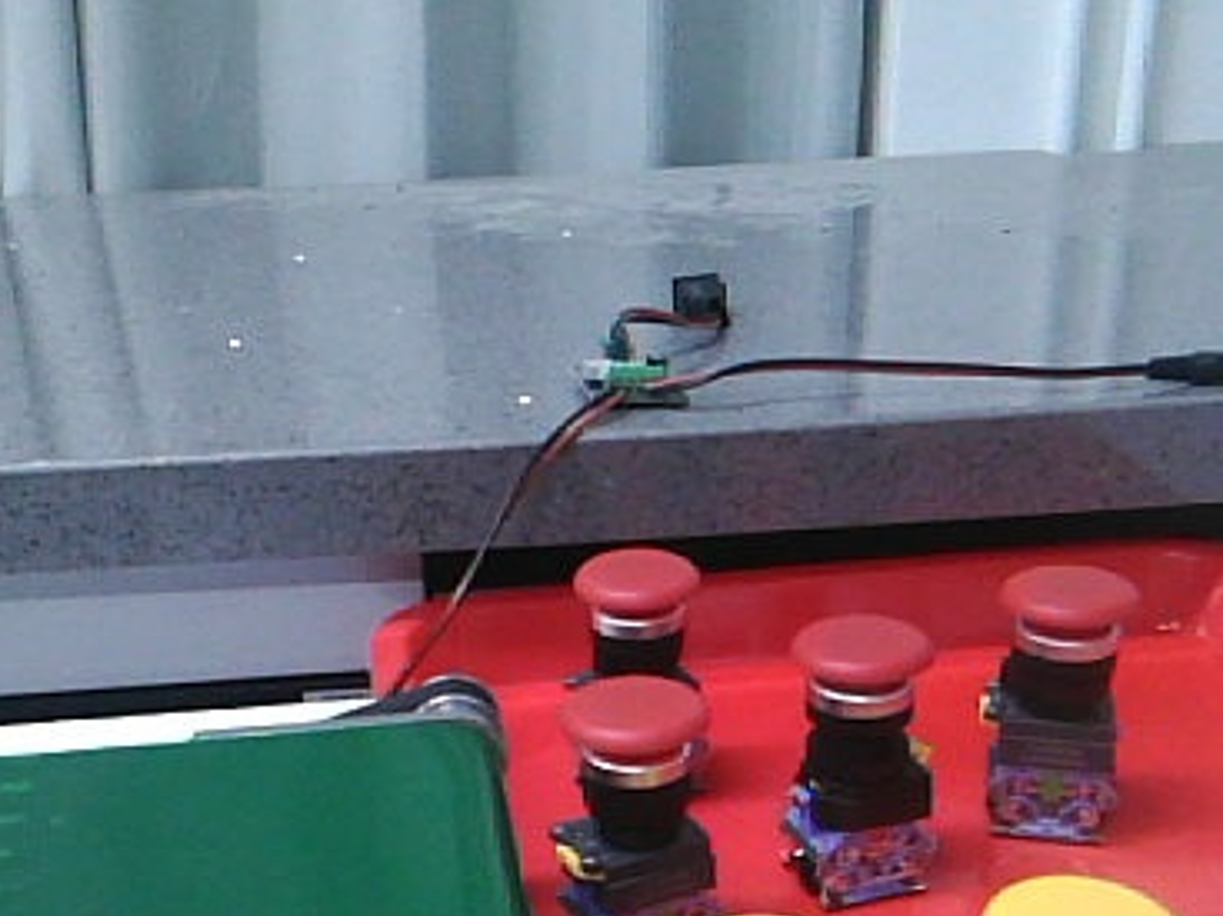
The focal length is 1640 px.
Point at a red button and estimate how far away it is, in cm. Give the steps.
Location: (621, 717)
Edges: (561, 719), (708, 719)
Apparent size = 708 - 561 = 147 px
True size ≈ 3.6 cm
Distance = focal length · true size / apparent size = 1640 · 3.6 / 147 = 40.2 cm
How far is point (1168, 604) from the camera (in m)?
0.61
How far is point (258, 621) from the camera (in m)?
0.59
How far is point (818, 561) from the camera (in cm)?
60.6
